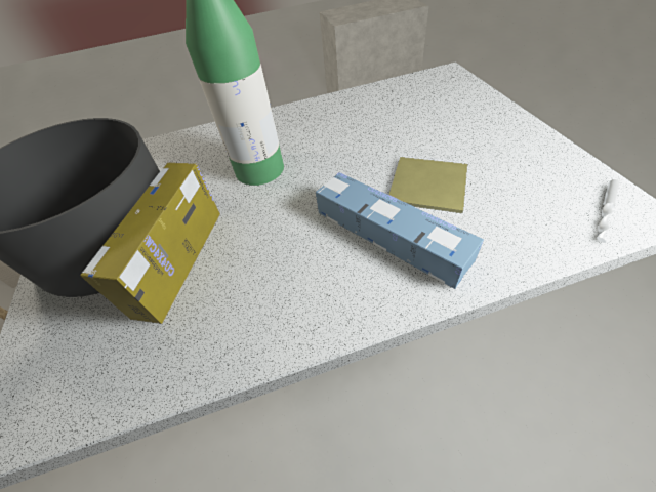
Prompt: ok so the tile at column 431, row 183 and the spot at pixel column 172, row 491, which one is further away from the camera in this shot
Response: spot at pixel column 172, row 491

Prompt: in the picture how much farther away the spot at pixel column 236, row 464 is than the spot at pixel column 463, row 263
Give it in inches. Digits only.
Response: 29.9

Prompt: In this image, which is closer: the spot at pixel column 236, row 141 or the spot at pixel column 147, row 312?
Response: spot at pixel column 147, row 312

Prompt: Between the spot at pixel column 44, row 277 and the spot at pixel column 387, row 149, which is at greater depth?
Response: spot at pixel column 387, row 149

